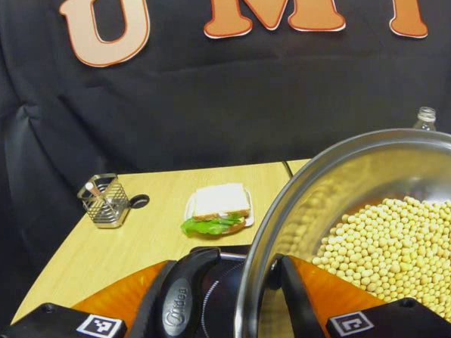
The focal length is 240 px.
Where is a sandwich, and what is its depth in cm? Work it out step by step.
Position in the image: (219, 205)
Edge pixels: (192, 213), (249, 205)
Apparent size = √((249 - 192)² + (213 - 205)²) = 58 px
Physical size ≈ 10.9 cm
Distance = focal length · physical size / apparent size = 240 · 10.9 / 58 = 45.1 cm
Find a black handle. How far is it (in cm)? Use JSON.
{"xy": [179, 305], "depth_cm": 8.6}
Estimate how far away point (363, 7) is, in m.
0.434
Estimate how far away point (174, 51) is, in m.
0.567
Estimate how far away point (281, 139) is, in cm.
67.3
